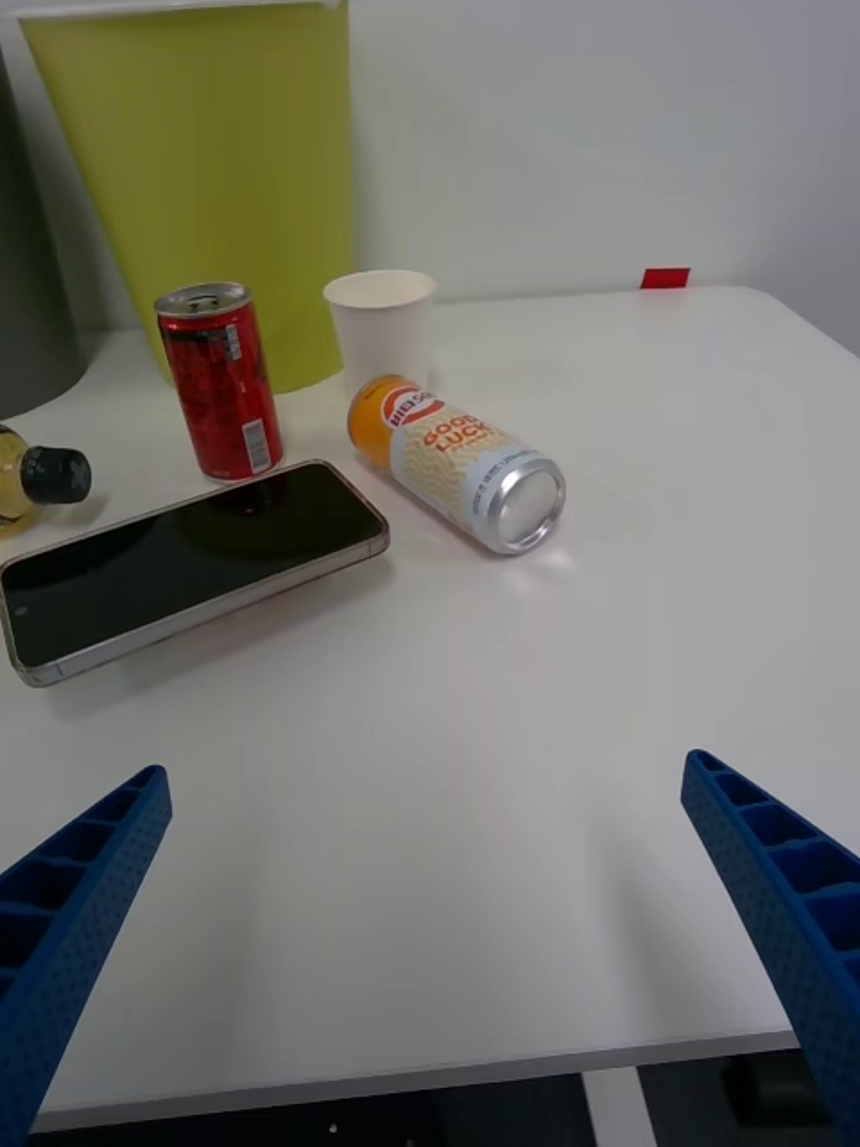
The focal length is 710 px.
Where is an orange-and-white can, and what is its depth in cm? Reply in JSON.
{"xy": [493, 488], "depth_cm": 32.8}
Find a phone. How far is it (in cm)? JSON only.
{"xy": [52, 615], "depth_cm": 29.3}
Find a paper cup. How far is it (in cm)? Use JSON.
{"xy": [375, 325], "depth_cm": 42.8}
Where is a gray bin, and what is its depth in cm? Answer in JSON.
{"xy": [40, 348], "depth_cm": 51.3}
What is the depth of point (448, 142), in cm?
57.6
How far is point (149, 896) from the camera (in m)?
0.231
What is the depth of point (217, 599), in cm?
29.1
